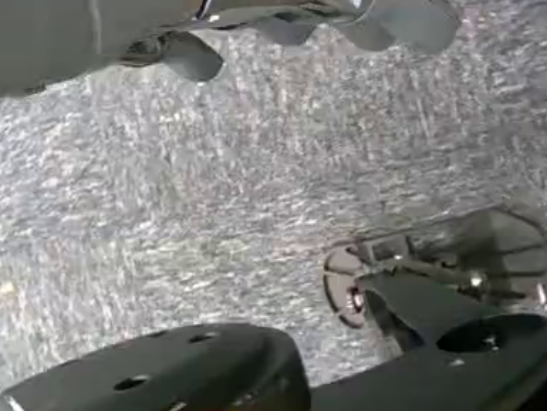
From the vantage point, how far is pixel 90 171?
0.669 m

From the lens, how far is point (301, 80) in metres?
0.544

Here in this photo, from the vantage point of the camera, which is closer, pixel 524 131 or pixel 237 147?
pixel 524 131

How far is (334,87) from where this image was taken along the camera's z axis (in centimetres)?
53.2

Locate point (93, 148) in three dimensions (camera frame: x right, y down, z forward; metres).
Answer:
(-0.194, -0.061, 0.660)

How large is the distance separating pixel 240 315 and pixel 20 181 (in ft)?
1.018

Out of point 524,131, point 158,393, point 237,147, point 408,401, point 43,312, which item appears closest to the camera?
point 158,393

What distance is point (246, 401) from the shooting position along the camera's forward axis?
121mm

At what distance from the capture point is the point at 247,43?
56.1cm

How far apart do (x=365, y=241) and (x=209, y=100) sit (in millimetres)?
202

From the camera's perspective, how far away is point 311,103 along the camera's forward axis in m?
0.544

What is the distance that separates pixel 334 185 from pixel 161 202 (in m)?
0.192

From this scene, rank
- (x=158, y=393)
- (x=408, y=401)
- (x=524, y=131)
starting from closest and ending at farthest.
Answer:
(x=158, y=393) → (x=408, y=401) → (x=524, y=131)

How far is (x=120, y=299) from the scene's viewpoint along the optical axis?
26.92 inches

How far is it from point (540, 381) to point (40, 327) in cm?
67.9

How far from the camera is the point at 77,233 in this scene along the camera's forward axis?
694 millimetres

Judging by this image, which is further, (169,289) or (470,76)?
(169,289)

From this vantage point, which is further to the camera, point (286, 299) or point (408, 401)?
point (286, 299)

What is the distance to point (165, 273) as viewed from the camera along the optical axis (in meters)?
0.651

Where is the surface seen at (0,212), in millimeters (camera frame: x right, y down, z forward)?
(-326, 8, 738)

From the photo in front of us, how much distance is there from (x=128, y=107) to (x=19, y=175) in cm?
18.0

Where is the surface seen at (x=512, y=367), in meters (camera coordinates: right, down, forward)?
(0.072, 0.049, 0.183)

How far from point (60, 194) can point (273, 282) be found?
27.3cm
